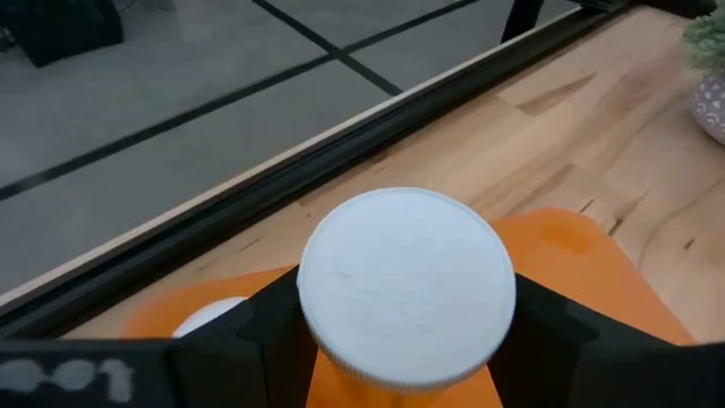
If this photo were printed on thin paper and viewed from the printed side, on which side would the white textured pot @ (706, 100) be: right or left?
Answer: right
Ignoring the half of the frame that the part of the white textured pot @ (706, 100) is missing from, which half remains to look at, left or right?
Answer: right
